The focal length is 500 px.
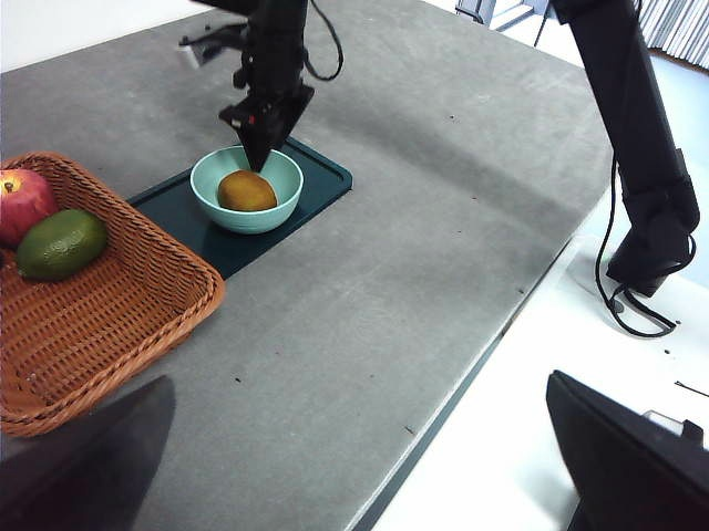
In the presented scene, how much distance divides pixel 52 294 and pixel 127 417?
1.482 feet

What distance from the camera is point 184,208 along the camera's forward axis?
591mm

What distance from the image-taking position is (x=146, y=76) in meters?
0.778

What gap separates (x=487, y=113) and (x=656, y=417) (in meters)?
0.597

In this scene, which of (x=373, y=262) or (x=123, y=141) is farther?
(x=123, y=141)

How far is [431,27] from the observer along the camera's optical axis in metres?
1.032

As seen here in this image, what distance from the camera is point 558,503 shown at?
40.9cm

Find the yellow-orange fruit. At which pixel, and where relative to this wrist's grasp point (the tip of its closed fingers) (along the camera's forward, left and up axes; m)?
[247, 190], offset (0.432, 0.128, 0.113)

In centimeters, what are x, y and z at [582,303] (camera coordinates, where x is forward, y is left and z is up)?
(55.6, -24.1, -4.1)

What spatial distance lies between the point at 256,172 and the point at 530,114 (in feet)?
1.609

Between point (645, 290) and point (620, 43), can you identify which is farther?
point (645, 290)

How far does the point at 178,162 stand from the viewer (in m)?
0.651

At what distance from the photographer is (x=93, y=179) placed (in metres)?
0.519

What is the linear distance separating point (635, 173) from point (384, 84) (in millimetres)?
472

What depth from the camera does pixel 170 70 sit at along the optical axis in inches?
31.45

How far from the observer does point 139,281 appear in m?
0.503

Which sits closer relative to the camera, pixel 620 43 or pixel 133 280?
pixel 620 43

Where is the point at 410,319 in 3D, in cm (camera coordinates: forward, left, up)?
(52.1, -4.9, -5.5)

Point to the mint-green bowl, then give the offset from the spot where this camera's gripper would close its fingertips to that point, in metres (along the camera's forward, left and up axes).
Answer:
(238, 221), offset (0.415, 0.134, 0.077)
